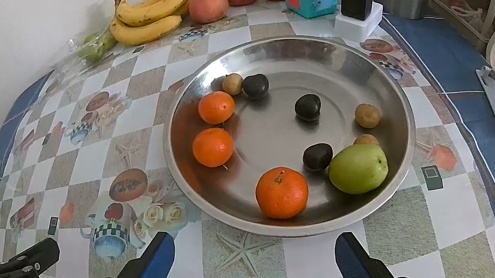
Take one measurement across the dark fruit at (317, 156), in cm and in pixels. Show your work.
Physical size ≈ 2.2 cm
Opposite edges: (317, 143), (317, 170)
Size in pixels = 170 - 143 = 27 px
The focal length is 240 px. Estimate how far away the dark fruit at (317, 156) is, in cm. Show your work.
Depth = focal length × physical size / size in pixels = 240 × 2.2 / 27 = 19.6 cm
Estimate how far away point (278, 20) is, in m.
0.345
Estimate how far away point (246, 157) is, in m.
0.227
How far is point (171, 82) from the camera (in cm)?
30.8
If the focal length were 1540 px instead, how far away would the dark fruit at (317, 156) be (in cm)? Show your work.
Depth = focal length × physical size / size in pixels = 1540 × 2.2 / 27 = 125.5 cm
